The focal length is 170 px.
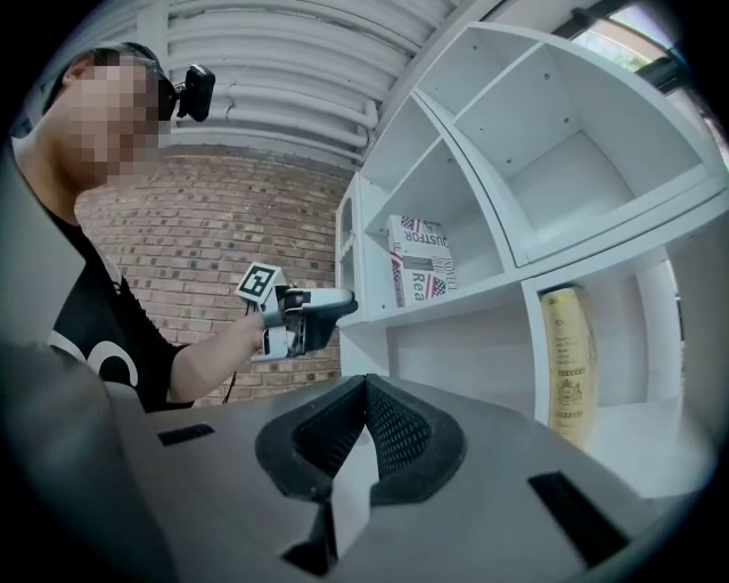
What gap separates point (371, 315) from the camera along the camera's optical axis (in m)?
0.518

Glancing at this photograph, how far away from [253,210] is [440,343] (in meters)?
1.168

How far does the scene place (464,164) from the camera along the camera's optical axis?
23.2cm

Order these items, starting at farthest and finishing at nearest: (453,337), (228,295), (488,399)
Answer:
1. (228,295)
2. (453,337)
3. (488,399)

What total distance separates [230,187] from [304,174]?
50.9cm

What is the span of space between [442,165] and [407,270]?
0.270 meters

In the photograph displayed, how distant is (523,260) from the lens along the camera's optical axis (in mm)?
160

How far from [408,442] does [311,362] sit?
2.700 feet

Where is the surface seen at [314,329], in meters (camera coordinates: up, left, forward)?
(-0.067, 0.087, 0.283)

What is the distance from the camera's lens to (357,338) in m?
0.766

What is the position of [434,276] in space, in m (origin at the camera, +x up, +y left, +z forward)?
(0.035, -0.172, 0.413)

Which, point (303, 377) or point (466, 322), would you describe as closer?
point (466, 322)

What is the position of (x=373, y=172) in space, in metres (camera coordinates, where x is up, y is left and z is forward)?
(0.515, -0.031, 0.667)

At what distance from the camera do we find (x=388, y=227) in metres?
0.449

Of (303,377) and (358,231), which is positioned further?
(303,377)

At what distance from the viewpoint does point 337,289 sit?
0.263m

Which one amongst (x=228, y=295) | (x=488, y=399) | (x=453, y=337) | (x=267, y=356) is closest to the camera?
(x=267, y=356)

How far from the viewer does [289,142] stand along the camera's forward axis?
3.306 feet

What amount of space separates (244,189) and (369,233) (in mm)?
894

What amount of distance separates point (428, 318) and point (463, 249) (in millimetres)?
240

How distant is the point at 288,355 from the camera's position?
235mm

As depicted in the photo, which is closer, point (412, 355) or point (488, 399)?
point (488, 399)

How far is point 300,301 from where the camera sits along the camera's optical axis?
0.251 m
